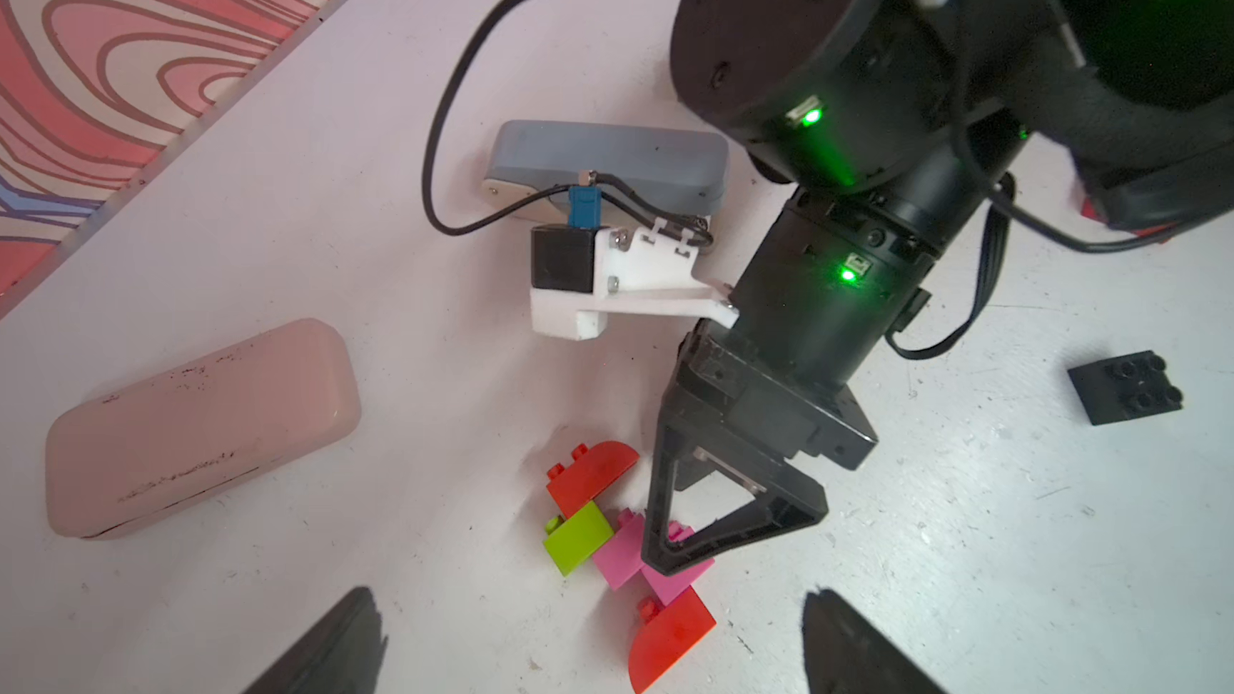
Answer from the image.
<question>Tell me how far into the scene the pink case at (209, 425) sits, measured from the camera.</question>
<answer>Seen from the camera, the pink case at (209, 425) lies at a depth of 261 millimetres.</answer>
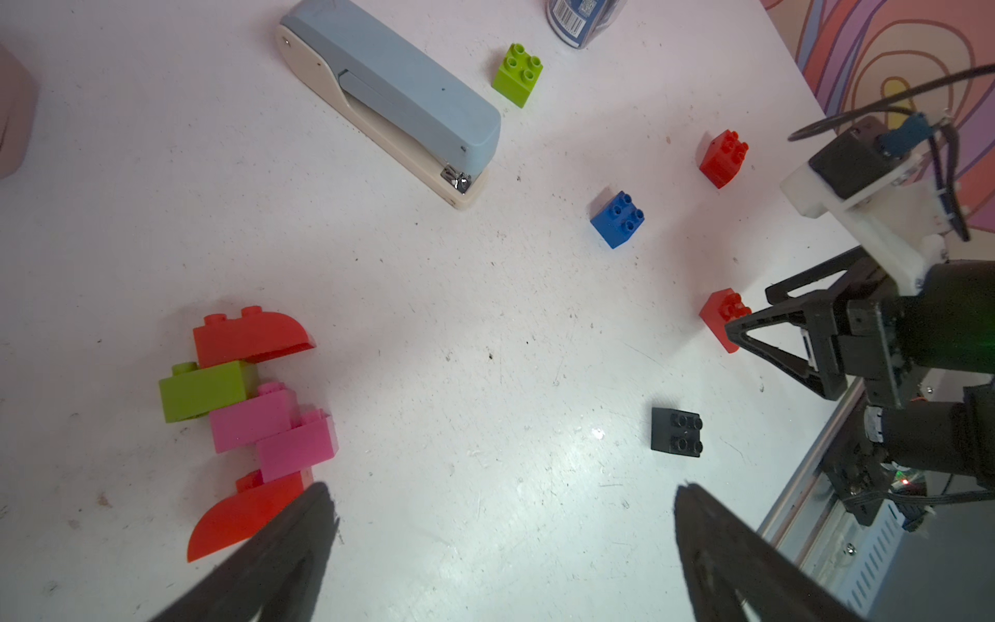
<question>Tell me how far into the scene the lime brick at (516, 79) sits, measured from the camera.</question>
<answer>Seen from the camera, the lime brick at (516, 79) lies at a depth of 284 millimetres.</answer>
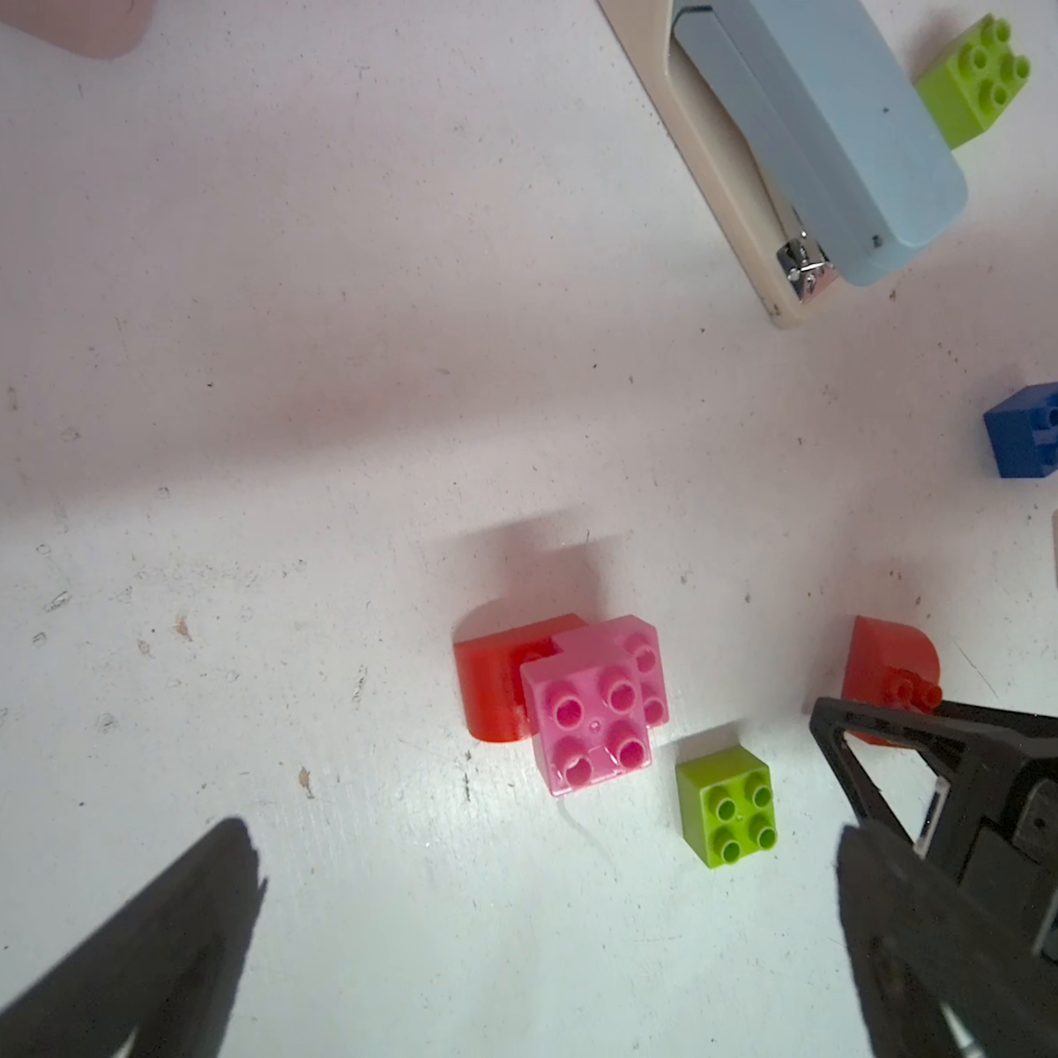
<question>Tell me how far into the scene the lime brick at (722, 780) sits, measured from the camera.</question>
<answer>Seen from the camera, the lime brick at (722, 780) lies at a depth of 227 millimetres.</answer>
